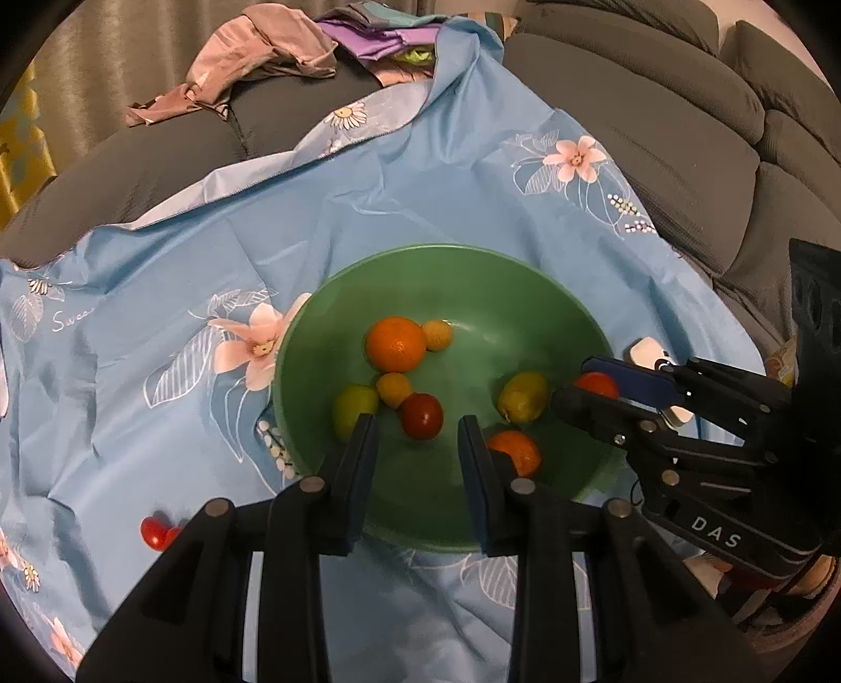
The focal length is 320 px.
(1) Hey, the place where the dark red tomato @ (421, 413) is: how would the green bowl @ (512, 319) have to move to get there, in the camera's left/right, up/down and forward/back? Measure in meters. Round it. Count left and down and forward as positive.
Solution: [0.08, 0.07, -0.05]
(2) Does the dark red tomato @ (421, 413) have a width smaller than 0.04 m? Write 1 for yes and 0 for no.
Solution: 1
